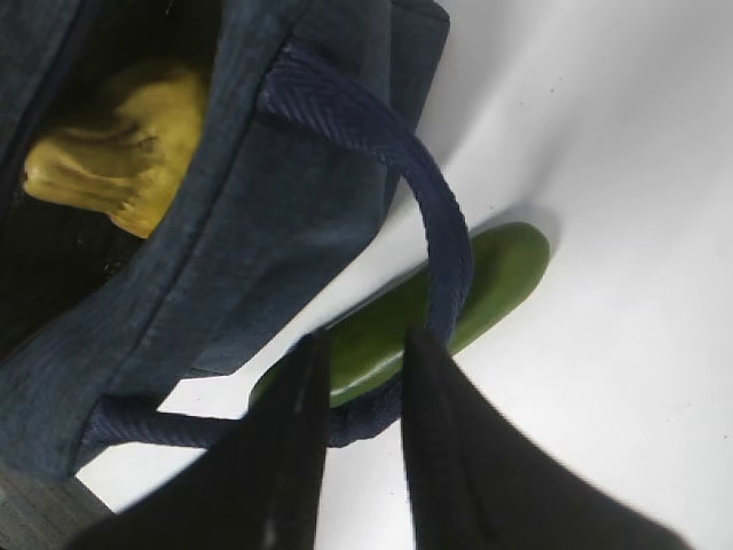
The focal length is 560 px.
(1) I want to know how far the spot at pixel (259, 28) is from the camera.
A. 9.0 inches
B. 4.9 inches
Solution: B. 4.9 inches
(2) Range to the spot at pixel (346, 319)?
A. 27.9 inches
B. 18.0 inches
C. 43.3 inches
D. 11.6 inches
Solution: D. 11.6 inches
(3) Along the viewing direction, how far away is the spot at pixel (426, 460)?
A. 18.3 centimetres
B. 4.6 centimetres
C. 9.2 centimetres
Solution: C. 9.2 centimetres
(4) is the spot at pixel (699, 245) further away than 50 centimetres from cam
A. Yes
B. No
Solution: B. No
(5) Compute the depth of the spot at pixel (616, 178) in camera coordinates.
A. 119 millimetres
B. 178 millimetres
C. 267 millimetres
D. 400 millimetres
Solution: C. 267 millimetres
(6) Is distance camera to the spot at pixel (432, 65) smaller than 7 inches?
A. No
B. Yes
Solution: A. No
